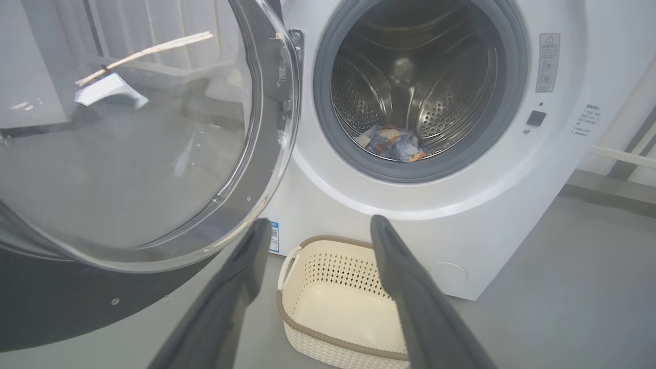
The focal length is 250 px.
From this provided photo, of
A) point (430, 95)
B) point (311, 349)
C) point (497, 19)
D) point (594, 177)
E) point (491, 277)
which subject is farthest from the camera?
point (594, 177)

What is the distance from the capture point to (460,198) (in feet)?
1.52

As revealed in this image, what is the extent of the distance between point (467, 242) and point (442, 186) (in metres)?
0.13

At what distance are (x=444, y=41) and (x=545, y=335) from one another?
708mm

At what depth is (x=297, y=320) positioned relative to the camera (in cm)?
51.5

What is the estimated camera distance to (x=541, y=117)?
0.37 metres

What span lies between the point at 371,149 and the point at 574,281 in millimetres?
695

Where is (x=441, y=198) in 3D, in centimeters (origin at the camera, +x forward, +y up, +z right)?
(47.2, -3.4, 21.0)

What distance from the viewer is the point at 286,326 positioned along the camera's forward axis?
0.40 metres

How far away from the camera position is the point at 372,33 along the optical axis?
60.7 cm

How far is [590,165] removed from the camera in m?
1.17

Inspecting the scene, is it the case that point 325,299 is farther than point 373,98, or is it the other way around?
point 373,98

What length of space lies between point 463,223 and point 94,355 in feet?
2.32

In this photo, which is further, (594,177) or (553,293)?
(594,177)

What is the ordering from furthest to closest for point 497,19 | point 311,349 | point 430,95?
point 430,95, point 311,349, point 497,19

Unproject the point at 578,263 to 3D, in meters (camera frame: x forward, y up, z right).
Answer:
(0.744, -0.257, 0.769)

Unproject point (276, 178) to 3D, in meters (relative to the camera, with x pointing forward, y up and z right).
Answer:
(0.294, 0.001, -0.061)

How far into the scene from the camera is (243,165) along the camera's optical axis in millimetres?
328

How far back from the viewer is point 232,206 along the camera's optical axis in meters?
0.29

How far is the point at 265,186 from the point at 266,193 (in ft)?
0.04

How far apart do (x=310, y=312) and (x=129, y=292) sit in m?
0.38

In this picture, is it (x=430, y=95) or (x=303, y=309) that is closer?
(x=303, y=309)

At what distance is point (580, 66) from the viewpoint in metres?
0.32
